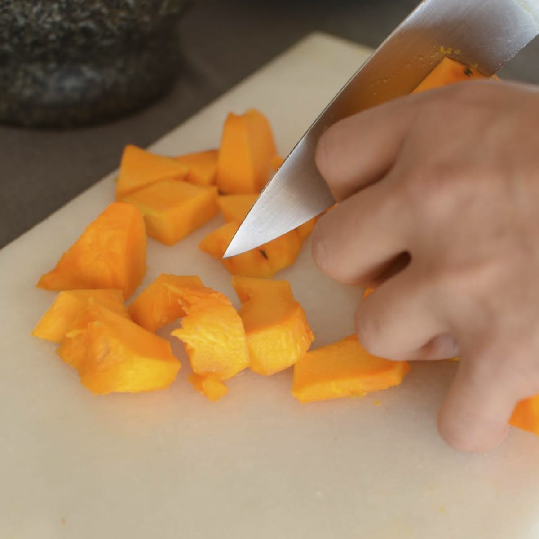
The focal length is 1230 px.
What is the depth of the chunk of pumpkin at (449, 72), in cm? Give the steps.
Edges: (413, 92), (485, 76)
Actual size: about 2.1 cm
Apparent size = sqrt((485 - 413)^2 + (92 - 76)^2) = 74 px
Distance from the camera = focal length * actual size / apparent size = 1230 * 2.1 / 74 = 34.9 cm
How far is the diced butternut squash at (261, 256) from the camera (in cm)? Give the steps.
Edges: (200, 243), (296, 257)
Actual size: about 2.9 cm
Apparent size = sqrt((296 - 200)^2 + (257 - 243)^2) = 97 px
Distance from the camera = focal length * actual size / apparent size = 1230 * 2.9 / 97 = 36.8 cm
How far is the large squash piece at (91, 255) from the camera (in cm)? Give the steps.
Edges: (130, 204), (51, 290)
Actual size: about 3.4 cm
Apparent size = sqrt((130 - 51)^2 + (290 - 204)^2) = 117 px
Distance from the camera = focal length * actual size / apparent size = 1230 * 3.4 / 117 = 35.7 cm
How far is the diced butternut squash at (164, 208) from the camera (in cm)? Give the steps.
Edges: (147, 235), (213, 187)
Actual size: about 2.5 cm
Apparent size = sqrt((213 - 147)^2 + (235 - 187)^2) = 82 px
Distance from the camera = focal length * actual size / apparent size = 1230 * 2.5 / 82 = 37.5 cm
